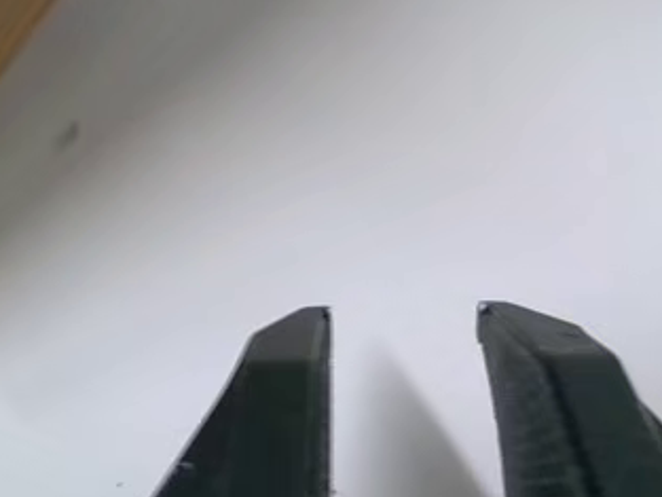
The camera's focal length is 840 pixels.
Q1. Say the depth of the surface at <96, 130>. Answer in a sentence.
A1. Seen from the camera, the surface at <96, 130> lies at a depth of 15.1 centimeters.

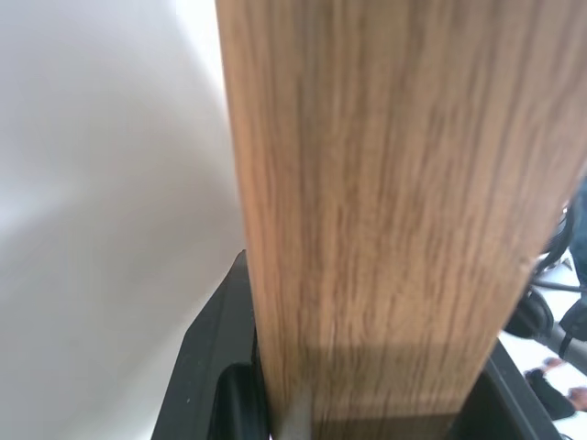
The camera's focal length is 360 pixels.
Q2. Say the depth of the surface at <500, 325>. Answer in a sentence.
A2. Seen from the camera, the surface at <500, 325> lies at a depth of 5.3 centimeters.

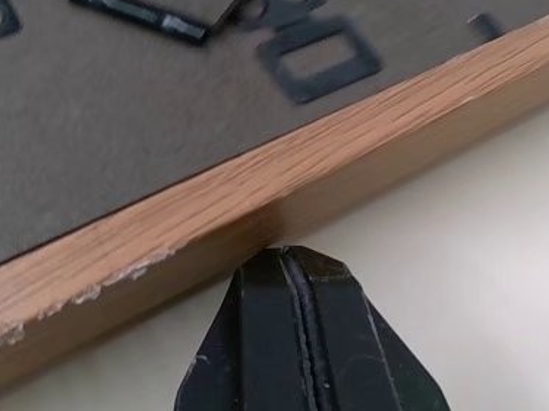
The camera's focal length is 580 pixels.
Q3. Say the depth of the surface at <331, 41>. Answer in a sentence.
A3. Seen from the camera, the surface at <331, 41> lies at a depth of 10.8 centimeters.

